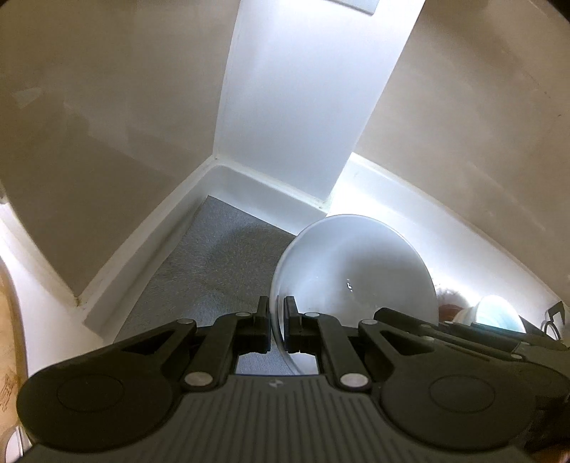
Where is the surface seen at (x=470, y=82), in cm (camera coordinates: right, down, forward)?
(25.3, -20.3, 23.7)

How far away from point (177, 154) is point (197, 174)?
0.056 metres

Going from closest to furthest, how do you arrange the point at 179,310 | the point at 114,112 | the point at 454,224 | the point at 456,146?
1. the point at 114,112
2. the point at 179,310
3. the point at 456,146
4. the point at 454,224

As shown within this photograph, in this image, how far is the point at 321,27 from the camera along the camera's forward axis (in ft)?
0.538

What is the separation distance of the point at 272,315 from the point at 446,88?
0.355 meters

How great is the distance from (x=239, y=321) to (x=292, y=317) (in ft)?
0.077

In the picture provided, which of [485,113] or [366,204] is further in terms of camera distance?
[366,204]

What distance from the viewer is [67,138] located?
0.094 metres

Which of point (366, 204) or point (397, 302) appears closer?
point (397, 302)

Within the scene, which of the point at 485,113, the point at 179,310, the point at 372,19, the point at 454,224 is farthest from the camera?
the point at 454,224

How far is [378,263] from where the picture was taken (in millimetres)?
173

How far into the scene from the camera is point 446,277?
36.0 centimetres

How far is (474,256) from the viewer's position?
15.83 inches

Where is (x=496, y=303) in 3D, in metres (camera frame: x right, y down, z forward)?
(0.248, 0.080, 0.219)

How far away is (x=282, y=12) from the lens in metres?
0.162

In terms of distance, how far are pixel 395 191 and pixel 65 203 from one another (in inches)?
16.54

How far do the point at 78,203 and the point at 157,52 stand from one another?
0.342 ft

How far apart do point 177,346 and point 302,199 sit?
241 millimetres

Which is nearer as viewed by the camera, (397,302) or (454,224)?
(397,302)

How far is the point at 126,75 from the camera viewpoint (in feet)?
0.358

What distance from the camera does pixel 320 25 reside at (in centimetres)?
16.3

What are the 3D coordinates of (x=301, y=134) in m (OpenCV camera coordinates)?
(0.020, -0.099, 0.246)

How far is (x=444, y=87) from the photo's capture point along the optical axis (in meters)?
0.261
